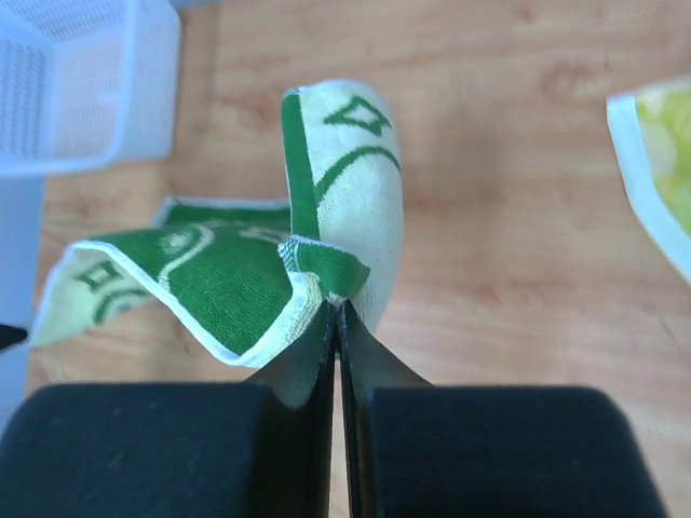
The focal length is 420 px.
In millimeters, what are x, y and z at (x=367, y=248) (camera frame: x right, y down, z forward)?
(11, -3, 173)

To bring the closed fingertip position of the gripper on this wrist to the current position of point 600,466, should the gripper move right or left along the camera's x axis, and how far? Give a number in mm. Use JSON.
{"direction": "right", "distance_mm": 20}

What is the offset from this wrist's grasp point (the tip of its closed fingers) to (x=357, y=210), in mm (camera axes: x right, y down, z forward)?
(8, -40, 27)

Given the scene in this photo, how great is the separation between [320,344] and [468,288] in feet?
0.981

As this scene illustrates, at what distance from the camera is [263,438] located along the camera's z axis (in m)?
0.034

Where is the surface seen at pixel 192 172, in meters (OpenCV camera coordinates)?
(-0.190, -0.109, 0.535)

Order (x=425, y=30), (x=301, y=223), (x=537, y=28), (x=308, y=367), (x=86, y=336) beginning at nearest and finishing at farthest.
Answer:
1. (x=308, y=367)
2. (x=301, y=223)
3. (x=537, y=28)
4. (x=425, y=30)
5. (x=86, y=336)

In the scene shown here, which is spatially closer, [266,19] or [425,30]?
[425,30]

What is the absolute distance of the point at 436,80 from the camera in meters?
0.403

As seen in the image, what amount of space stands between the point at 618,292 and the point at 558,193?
92mm

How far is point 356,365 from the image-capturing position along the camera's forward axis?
0.298ft

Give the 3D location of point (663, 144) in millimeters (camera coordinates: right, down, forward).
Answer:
(250, -87, 319)

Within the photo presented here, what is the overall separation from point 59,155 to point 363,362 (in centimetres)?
74.1

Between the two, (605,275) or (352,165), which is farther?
(605,275)

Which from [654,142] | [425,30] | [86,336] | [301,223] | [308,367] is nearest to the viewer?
[308,367]

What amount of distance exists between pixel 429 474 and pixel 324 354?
7.0 centimetres

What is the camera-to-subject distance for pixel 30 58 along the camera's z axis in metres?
0.641

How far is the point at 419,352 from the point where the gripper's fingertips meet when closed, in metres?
0.264

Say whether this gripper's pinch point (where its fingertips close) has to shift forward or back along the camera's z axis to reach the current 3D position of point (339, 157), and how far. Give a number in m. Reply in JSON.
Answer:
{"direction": "forward", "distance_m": 0.031}

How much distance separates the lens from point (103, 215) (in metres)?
0.607

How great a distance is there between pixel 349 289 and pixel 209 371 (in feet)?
1.337

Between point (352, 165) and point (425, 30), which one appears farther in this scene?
point (425, 30)

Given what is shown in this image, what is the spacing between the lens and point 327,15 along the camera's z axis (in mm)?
462

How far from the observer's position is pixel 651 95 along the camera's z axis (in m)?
0.326

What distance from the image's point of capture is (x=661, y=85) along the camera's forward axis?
0.323m

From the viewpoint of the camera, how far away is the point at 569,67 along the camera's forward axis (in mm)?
353

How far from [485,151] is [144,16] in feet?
1.306
